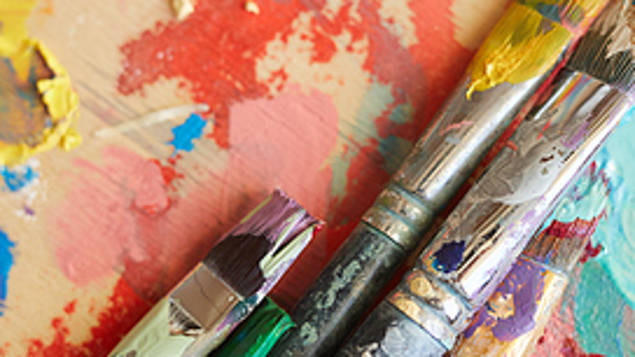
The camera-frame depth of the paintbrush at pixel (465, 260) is 179 millimetres.
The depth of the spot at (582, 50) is 185 millimetres.
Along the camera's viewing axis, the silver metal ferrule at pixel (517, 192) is 180 millimetres out.
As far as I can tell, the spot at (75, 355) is 196 millimetres from the camera.
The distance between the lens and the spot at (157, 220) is 199 millimetres.
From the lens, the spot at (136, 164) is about 199 millimetres away.
